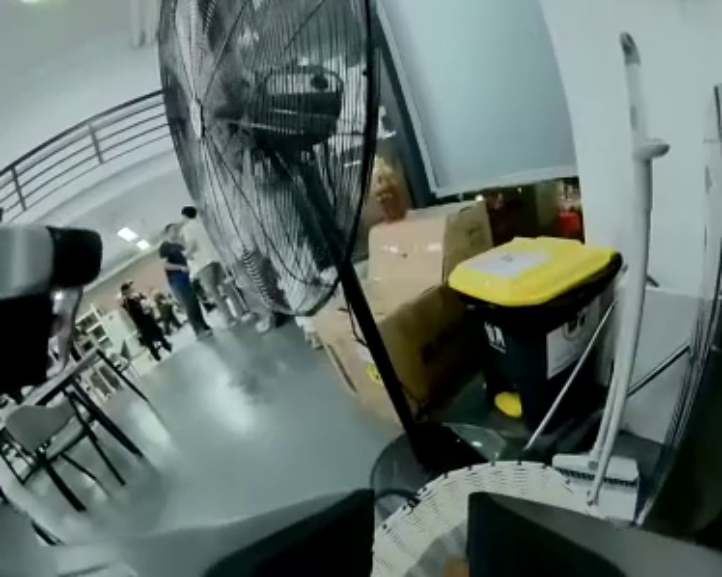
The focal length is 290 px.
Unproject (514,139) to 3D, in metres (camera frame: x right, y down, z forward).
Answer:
(0.609, -0.659, 1.103)

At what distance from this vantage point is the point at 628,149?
0.53 metres

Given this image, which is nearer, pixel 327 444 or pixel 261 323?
pixel 327 444

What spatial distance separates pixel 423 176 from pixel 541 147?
2.139 feet

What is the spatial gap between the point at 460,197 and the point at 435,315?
81.1cm

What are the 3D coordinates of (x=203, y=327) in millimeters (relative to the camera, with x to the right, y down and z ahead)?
(-2288, 479, 4119)

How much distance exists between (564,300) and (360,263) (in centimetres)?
105.2

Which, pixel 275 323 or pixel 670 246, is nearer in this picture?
pixel 670 246

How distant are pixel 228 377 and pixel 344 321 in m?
1.75

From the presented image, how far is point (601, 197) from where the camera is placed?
0.64m

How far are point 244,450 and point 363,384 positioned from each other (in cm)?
80.4

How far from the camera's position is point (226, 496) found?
1.10 meters

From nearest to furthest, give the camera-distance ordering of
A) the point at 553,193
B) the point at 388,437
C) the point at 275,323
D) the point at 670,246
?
the point at 670,246
the point at 388,437
the point at 553,193
the point at 275,323

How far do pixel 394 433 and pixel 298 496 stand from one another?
0.46 metres

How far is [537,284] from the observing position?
599mm

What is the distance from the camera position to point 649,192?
0.24m

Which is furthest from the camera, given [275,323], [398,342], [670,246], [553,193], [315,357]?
[275,323]

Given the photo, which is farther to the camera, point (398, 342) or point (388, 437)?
point (388, 437)

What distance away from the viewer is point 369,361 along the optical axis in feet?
3.13

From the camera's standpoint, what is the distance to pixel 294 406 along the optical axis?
5.121ft

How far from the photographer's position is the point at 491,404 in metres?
0.93

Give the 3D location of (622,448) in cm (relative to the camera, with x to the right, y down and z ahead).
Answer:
(73.7, 43.0, 53.4)

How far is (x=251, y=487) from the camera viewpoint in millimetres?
1099
